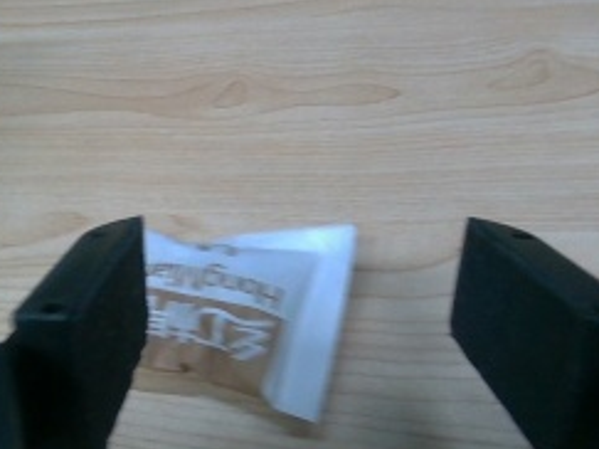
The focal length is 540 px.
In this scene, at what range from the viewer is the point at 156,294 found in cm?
13.1

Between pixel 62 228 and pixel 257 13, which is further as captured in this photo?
pixel 257 13

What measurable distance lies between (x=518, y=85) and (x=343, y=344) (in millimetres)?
106

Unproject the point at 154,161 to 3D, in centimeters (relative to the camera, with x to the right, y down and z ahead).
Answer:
(-4.9, -2.1, 17.7)

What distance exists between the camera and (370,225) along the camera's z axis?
6.01 inches

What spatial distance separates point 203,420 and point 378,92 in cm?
12.0

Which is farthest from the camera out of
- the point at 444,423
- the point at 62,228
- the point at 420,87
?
the point at 420,87

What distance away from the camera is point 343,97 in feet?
0.608

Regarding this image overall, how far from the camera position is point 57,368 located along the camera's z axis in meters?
0.066

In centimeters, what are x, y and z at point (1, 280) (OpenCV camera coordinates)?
(-9.0, 1.7, 15.4)

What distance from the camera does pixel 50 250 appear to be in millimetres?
159

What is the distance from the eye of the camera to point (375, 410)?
0.400 feet

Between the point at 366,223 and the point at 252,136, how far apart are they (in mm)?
52

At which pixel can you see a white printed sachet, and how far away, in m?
(257, 314), 0.123 m

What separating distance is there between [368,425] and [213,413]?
36 mm

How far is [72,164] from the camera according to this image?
7.11 inches

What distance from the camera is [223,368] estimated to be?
12.0cm

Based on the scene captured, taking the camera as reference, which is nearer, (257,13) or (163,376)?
(163,376)
